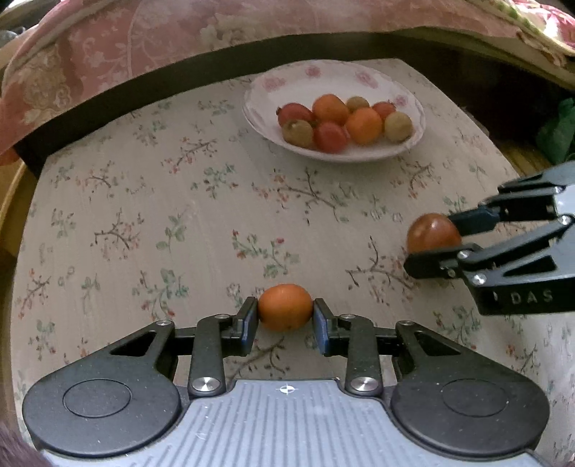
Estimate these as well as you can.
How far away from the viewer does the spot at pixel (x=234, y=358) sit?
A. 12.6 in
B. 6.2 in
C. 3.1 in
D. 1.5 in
B
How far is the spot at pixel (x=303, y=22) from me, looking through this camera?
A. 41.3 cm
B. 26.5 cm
B
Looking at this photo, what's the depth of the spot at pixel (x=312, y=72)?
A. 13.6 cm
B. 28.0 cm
B
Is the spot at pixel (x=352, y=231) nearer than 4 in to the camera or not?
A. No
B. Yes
A
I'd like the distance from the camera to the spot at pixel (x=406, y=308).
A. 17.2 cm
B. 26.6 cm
A
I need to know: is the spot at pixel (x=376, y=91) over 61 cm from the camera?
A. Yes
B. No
B
